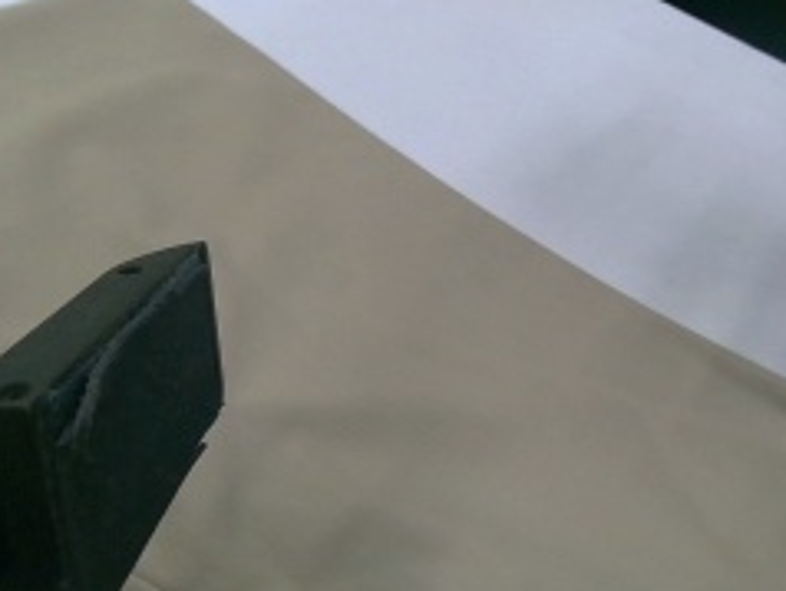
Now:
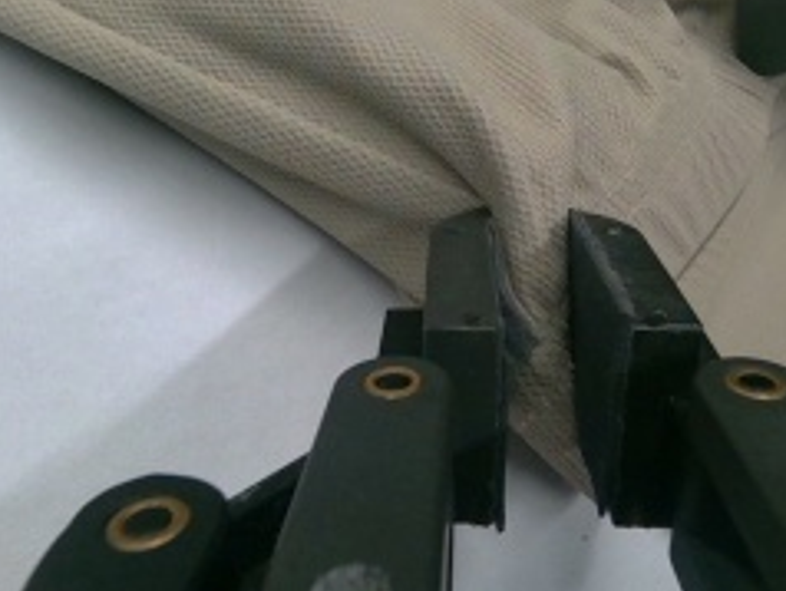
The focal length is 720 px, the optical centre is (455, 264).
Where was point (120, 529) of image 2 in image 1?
on the gripper
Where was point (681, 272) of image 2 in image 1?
out of view
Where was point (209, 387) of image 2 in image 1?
out of view
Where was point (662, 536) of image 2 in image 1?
out of view
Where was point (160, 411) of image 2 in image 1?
out of view
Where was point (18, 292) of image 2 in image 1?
out of view
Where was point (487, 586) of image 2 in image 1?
out of view
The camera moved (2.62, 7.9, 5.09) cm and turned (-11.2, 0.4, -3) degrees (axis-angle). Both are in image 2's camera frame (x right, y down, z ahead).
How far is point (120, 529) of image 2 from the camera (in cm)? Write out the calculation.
Same point in image 1: it moves with the camera, so can't triangulate
Depth ≈ 5.7 cm
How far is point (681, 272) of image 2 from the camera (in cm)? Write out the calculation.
Same point in image 1: out of view, so can't triangulate
Depth ≈ 13.4 cm
